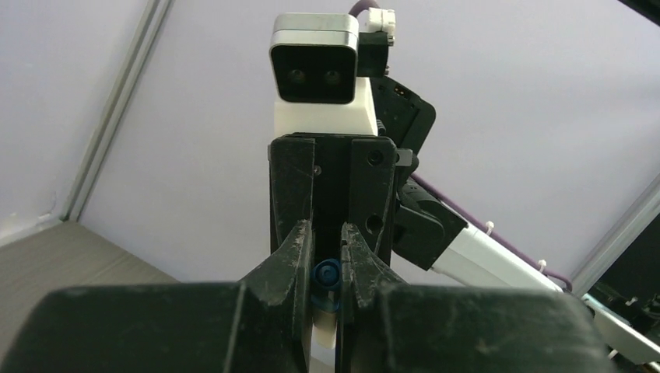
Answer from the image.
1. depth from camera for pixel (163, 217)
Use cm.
Roughly 74.6 centimeters
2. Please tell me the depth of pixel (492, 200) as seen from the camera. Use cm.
Roughly 69.8 centimeters
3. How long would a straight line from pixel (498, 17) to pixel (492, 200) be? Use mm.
Roughly 354 millimeters
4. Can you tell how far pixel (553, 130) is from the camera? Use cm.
Roughly 65.9 centimeters
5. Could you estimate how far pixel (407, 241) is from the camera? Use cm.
Roughly 26.7 centimeters
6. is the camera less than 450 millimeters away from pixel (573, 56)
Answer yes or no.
No
